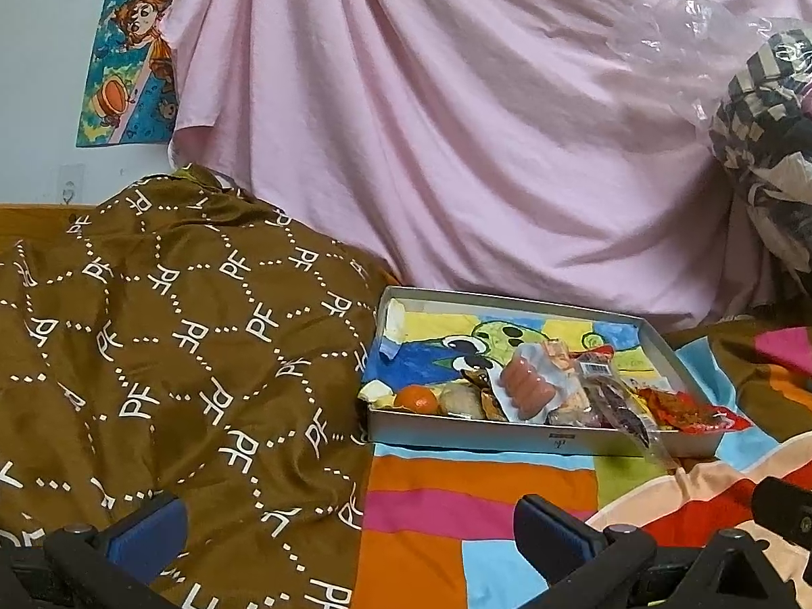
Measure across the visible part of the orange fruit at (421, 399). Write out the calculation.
True size ≈ 3.8 cm
Opposite edges: (395, 396), (439, 402)
Apparent size = √((439 − 395)² + (402 − 396)²) = 44 px
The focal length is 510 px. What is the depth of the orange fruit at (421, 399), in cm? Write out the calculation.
Depth = focal length × true size ÷ apparent size = 510 × 3.8 ÷ 44 = 44.0 cm
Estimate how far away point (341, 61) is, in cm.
60.4
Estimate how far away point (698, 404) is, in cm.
43.5
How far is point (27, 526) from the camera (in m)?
0.174
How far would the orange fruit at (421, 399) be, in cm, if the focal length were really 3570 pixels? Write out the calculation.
Depth = focal length × true size ÷ apparent size = 3570 × 3.8 ÷ 44 = 308.3 cm
